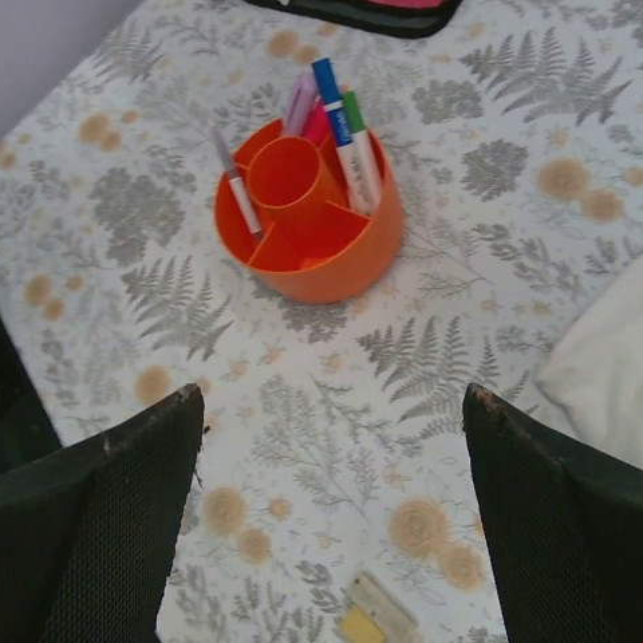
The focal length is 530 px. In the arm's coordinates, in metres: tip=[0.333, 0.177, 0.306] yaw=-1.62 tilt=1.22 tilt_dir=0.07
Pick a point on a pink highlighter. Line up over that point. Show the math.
Pink highlighter: at (316, 127)
Going straight down, the gripper lands at: (453, 468)
Offset right in the picture ≈ -0.077 m
Offset up in the picture ≈ 0.258 m
Picture right, in the arm's axes = (cos(yaw), sin(yaw)) = (cos(-1.62), sin(-1.62)) = (-0.049, -0.999)
Picture up, in the arm's axes = (-sin(yaw), cos(yaw)) = (0.999, -0.049)
Move = offset right · picture right + offset up · picture up = -0.077 · (-0.049, -0.999) + 0.258 · (0.999, -0.049) = (0.262, 0.064) m
Target = tip + move = (0.333, 0.177) + (0.262, 0.064) = (0.595, 0.241) m
Length of the move = √(0.262² + 0.064²) = 0.270 m
Lined up already (within 0.02 m)? 0.270 ≥ 0.02, so no
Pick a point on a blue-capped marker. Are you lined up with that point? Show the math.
Blue-capped marker: at (361, 200)
Going straight down, the gripper lands at: (453, 468)
Offset right in the picture ≈ -0.049 m
Offset up in the picture ≈ 0.203 m
Picture right, in the arm's axes = (cos(yaw), sin(yaw)) = (cos(-1.62), sin(-1.62)) = (-0.049, -0.999)
Picture up, in the arm's axes = (-sin(yaw), cos(yaw)) = (0.999, -0.049)
Move = offset right · picture right + offset up · picture up = -0.049 · (-0.049, -0.999) + 0.203 · (0.999, -0.049) = (0.205, 0.039) m
Target = tip + move = (0.333, 0.177) + (0.205, 0.039) = (0.538, 0.216) m
Length of the move = √(0.205² + 0.039²) = 0.209 m
Lined up (within 0.02 m)? 0.209 ≥ 0.02, so no
